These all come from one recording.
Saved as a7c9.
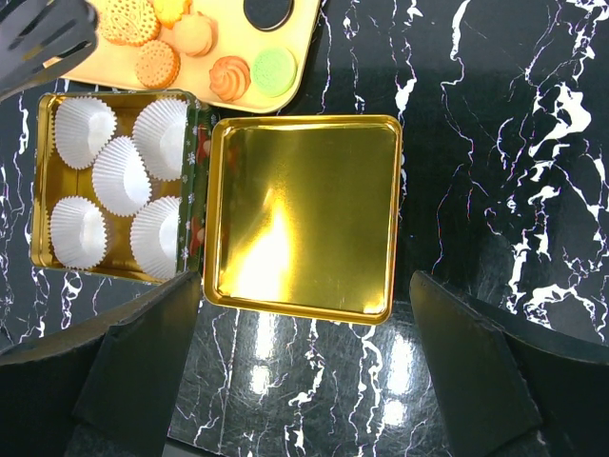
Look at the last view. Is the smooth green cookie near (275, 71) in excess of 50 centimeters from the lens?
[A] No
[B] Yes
[A]

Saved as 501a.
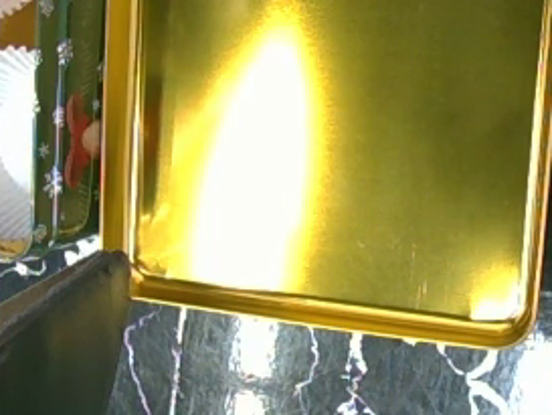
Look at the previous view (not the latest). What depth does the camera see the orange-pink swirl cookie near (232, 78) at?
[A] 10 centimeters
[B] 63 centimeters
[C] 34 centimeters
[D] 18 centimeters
[C]

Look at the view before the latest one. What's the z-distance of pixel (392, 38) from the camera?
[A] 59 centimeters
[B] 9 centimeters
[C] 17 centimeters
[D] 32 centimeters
[D]

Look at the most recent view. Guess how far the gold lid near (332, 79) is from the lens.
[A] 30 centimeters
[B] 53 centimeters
[A]

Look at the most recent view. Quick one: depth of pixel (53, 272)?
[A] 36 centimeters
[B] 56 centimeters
[A]

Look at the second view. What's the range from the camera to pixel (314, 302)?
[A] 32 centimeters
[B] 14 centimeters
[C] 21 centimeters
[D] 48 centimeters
[A]

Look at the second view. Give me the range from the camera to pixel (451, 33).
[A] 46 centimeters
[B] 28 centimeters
[B]

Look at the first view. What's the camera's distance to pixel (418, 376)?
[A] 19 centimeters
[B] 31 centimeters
[B]

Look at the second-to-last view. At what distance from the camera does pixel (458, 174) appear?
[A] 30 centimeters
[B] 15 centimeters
[A]

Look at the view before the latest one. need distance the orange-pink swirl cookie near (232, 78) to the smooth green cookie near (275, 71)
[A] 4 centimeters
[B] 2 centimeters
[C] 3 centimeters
[A]

